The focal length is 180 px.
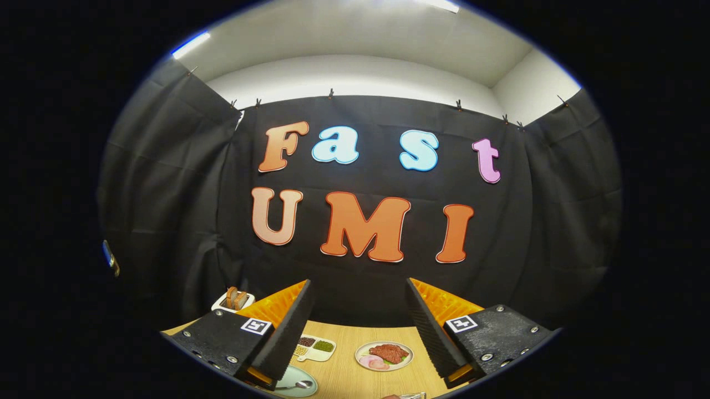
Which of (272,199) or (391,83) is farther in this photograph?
(391,83)

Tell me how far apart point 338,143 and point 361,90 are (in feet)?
1.679

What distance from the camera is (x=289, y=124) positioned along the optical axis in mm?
880

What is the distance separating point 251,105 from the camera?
961 mm

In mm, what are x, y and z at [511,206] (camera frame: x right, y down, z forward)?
(776, 2, 694)

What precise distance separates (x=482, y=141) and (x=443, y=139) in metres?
0.243

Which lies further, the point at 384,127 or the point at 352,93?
the point at 352,93

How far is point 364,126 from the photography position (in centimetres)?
82.8

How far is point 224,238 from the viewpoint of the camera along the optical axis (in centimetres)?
83.4

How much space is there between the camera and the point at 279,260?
808 millimetres

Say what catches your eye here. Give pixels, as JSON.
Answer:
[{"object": "light brown wooden table", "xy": [347, 377]}, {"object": "shiny silver spoon", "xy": [299, 384]}]

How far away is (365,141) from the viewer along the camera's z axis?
817 mm

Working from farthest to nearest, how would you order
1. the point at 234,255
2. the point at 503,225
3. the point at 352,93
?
the point at 352,93
the point at 234,255
the point at 503,225

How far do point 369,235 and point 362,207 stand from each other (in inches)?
5.50

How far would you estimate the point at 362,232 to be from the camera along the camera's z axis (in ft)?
2.522

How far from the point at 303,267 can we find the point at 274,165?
2.001 ft

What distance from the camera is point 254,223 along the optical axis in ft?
2.763

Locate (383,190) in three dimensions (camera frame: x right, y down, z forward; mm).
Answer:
(100, -78, 779)
